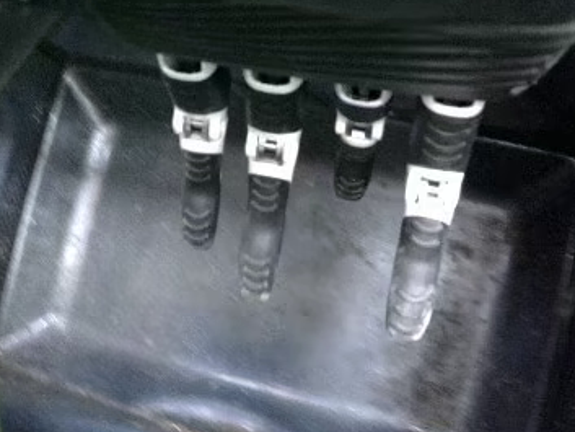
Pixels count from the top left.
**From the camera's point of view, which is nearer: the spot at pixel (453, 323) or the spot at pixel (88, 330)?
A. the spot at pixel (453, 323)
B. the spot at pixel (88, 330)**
A

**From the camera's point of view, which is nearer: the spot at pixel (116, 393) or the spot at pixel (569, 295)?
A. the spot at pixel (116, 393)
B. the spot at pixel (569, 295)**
B

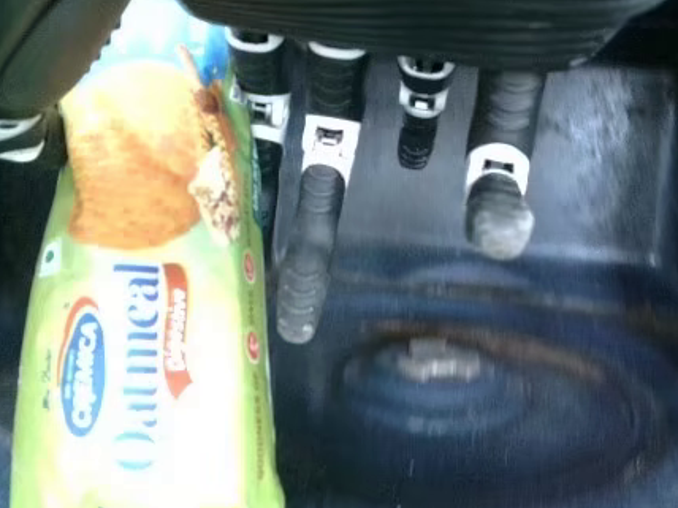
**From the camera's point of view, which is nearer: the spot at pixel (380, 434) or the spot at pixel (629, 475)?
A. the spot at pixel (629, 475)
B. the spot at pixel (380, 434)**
A

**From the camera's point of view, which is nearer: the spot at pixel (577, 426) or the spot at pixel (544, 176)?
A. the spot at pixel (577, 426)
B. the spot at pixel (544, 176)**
A

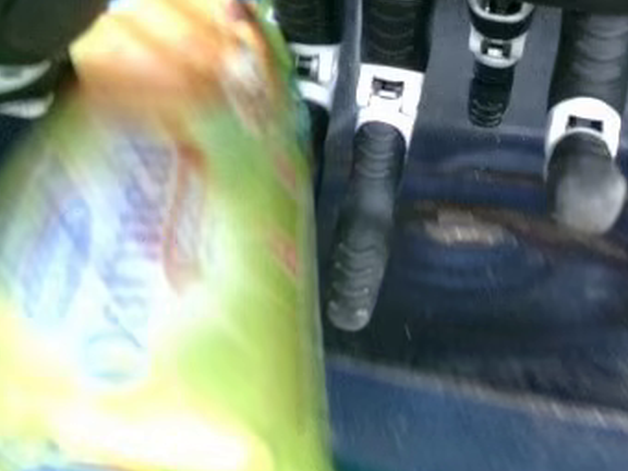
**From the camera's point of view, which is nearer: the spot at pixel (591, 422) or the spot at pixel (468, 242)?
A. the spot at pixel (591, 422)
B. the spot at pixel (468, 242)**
A

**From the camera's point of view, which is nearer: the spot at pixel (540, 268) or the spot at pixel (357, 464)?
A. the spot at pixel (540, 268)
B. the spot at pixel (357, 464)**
B

